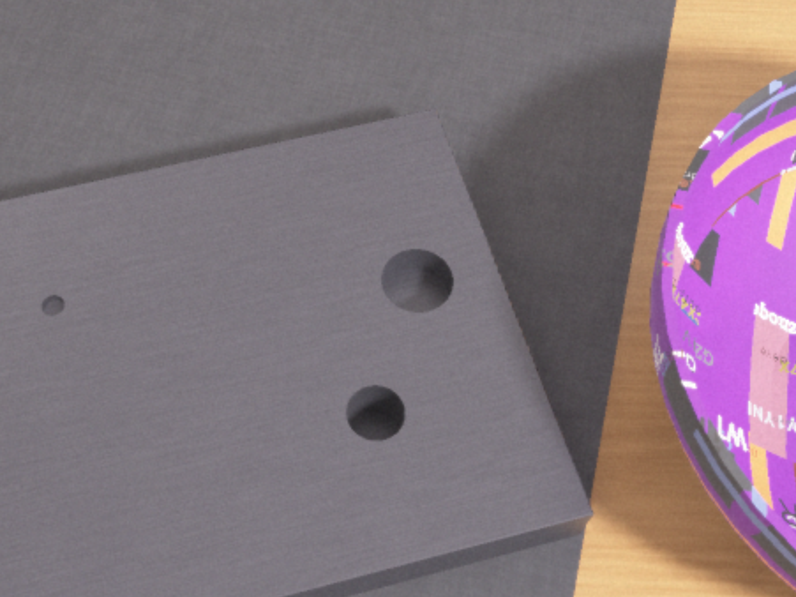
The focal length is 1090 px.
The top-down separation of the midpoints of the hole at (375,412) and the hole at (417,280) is 4.4 centimeters.
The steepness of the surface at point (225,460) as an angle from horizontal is 0 degrees.
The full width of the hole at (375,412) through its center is 1.6 centimeters.
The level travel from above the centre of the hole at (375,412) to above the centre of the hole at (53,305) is 9.9 centimeters.
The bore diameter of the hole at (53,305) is 0.7 centimeters.
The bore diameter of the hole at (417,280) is 2.1 centimeters.
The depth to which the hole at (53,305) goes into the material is 0.3 centimeters.
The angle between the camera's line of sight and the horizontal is 62 degrees.
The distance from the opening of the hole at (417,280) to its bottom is 1.2 centimeters.
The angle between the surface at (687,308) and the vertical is 43 degrees.
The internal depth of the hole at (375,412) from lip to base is 1.9 centimeters.
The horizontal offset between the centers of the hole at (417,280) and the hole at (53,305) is 10.7 centimeters.
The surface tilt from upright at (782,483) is 60 degrees.
